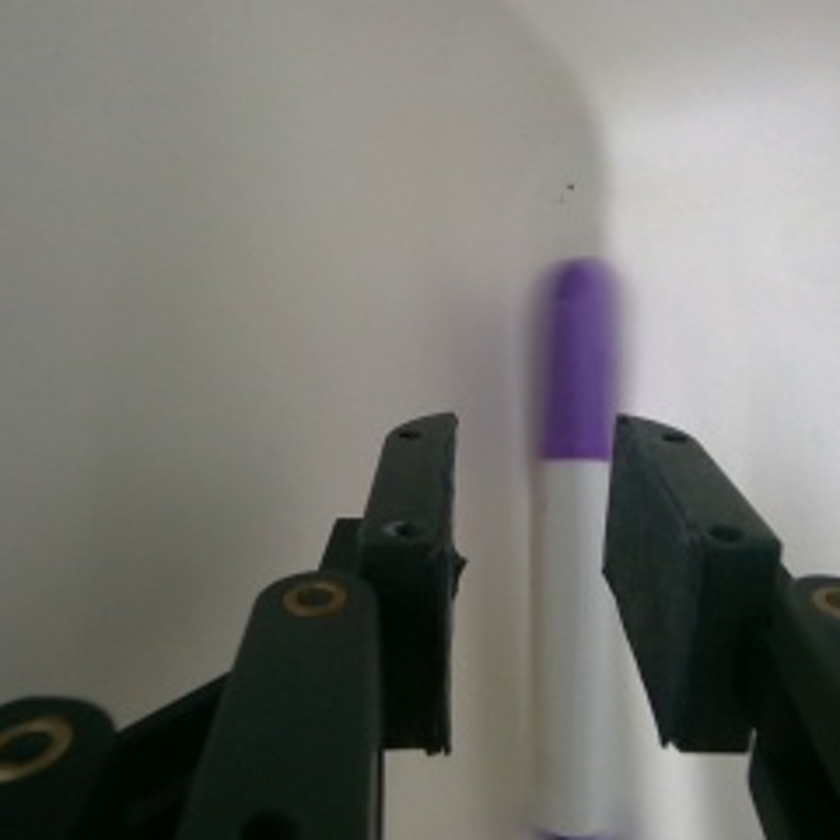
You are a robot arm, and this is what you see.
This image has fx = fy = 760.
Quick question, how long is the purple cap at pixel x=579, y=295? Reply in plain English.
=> Measured end to end, the purple cap at pixel x=579, y=295 is approximately 0.047 meters.
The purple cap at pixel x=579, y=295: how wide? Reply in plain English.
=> From the image, the width of the purple cap at pixel x=579, y=295 is estimated at 0.015 meters.
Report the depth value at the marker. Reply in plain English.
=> The depth of the marker is 0.166 meters.
